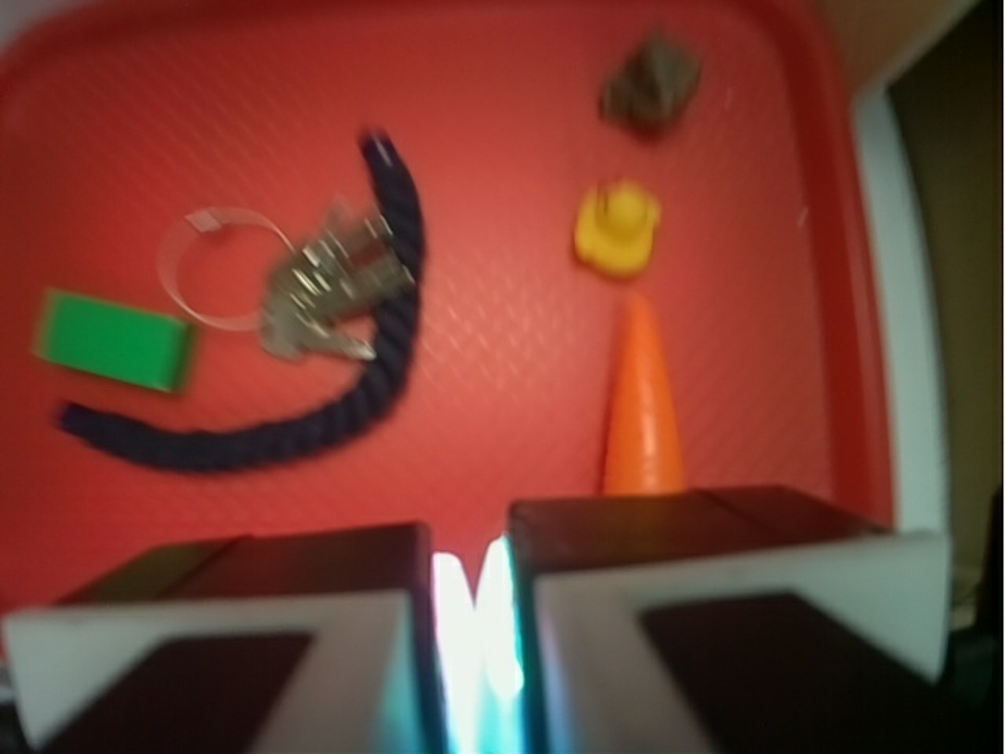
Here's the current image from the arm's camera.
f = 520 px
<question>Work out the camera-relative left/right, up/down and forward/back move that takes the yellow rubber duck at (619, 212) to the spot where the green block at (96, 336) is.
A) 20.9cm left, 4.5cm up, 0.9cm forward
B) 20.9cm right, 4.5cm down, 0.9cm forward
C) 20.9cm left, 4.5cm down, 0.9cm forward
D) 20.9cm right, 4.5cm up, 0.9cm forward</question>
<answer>C) 20.9cm left, 4.5cm down, 0.9cm forward</answer>
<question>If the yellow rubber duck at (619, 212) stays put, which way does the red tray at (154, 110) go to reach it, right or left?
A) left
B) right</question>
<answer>B) right</answer>
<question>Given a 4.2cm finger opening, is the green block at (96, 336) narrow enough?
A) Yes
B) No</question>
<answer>A) Yes</answer>
